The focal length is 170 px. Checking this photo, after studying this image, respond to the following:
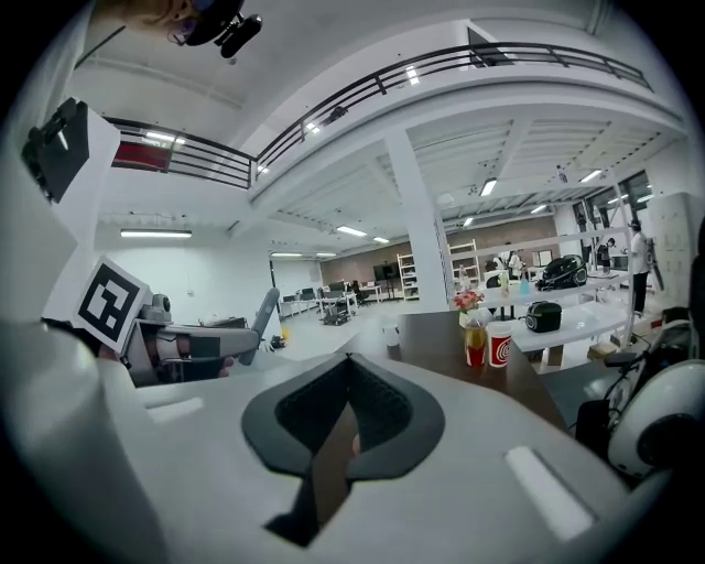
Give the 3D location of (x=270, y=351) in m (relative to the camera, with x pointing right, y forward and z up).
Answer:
(-1.654, 3.041, -1.504)

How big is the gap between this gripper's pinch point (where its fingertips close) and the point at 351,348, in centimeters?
74.9

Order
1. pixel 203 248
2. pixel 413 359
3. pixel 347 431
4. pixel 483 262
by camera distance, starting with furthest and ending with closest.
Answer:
pixel 483 262 → pixel 203 248 → pixel 413 359 → pixel 347 431

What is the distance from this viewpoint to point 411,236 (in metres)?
1.263

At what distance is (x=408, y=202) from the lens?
1242 millimetres

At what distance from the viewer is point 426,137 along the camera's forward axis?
1250 mm

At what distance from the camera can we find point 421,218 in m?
1.205

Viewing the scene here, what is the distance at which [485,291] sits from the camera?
4.570ft

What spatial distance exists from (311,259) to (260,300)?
8.044ft

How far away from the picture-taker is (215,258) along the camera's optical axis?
2834 mm

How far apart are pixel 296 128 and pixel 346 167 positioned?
1.516m

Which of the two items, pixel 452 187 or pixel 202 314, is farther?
pixel 452 187

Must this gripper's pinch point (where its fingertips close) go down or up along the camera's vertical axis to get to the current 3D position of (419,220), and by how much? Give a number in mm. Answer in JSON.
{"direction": "up", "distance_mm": 505}

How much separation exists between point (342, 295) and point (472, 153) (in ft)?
14.913

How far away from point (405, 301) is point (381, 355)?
217.75 inches

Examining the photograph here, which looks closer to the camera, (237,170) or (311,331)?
(237,170)

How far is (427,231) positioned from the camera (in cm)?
119.1

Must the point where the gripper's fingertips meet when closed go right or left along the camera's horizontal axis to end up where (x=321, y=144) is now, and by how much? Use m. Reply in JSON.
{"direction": "left", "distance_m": 0.328}

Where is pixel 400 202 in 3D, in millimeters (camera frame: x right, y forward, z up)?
(924, 2920, 1442)

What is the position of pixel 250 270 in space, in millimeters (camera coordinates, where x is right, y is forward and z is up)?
(-2323, 3491, 182)

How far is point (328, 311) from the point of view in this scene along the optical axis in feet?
17.625

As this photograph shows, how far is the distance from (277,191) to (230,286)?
7.551 ft

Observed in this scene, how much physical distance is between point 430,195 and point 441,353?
1.205 m

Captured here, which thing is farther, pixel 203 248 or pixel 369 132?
pixel 203 248

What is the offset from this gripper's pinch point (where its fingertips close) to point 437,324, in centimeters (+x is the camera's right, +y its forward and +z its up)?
(50.5, 77.3, -21.3)

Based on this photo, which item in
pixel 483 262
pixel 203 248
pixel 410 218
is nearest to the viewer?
pixel 410 218

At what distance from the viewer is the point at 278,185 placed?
1986mm
